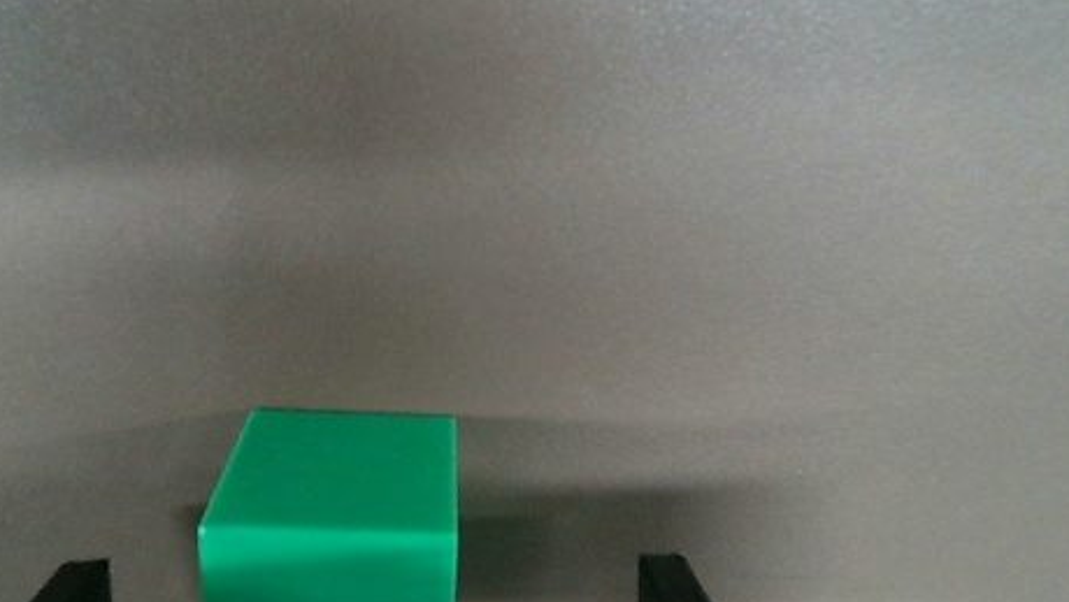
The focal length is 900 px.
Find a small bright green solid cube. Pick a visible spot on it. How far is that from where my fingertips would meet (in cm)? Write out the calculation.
Where the fingertips would meet: pixel (376, 572), depth ≈ 16.4 cm
Small bright green solid cube: pixel (328, 521), depth ≈ 12.5 cm
Forward = object depth - fingertip depth = 12.5 - 16.4 = -3.9 cm
Right of the fingertips ≈ -0.4 cm
Down from the fingertips ≈ -2.1 cm
Total distance = √(forward² + right² + down²) = √((-3.9)² + (-0.4)² + (-2.1)²) = 4.4 cm
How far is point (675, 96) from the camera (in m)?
0.134
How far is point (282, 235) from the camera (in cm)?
14.1
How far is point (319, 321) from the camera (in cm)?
14.6
